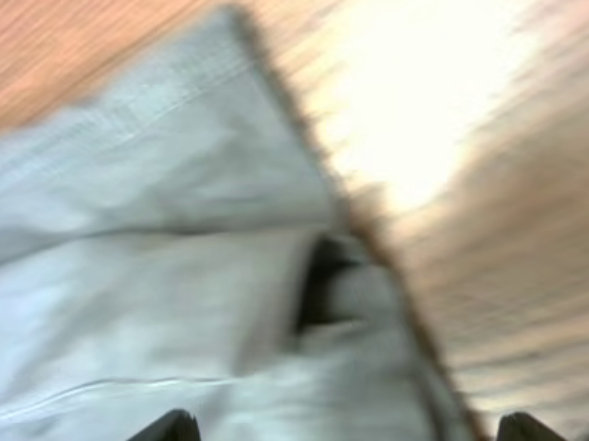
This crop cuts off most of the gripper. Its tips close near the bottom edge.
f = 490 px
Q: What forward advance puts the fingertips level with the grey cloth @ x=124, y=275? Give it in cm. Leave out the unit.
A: 9.3
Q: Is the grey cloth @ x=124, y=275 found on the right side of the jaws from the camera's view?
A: No.
